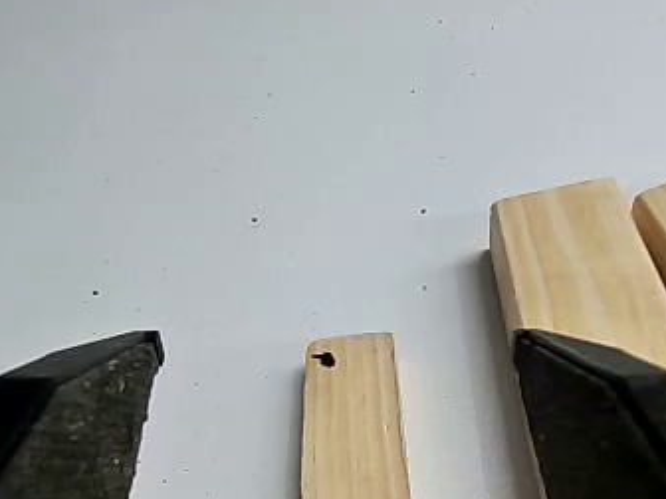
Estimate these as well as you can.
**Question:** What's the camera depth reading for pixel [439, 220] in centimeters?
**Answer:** about 22.1 cm

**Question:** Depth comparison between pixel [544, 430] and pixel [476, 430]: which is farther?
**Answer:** pixel [476, 430]

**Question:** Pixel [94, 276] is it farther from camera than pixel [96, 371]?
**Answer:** yep

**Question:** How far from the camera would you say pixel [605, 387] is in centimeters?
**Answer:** about 6.9 cm

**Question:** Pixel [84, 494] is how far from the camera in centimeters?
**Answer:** about 7.1 cm

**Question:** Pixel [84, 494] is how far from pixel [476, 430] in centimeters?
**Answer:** about 10.6 cm

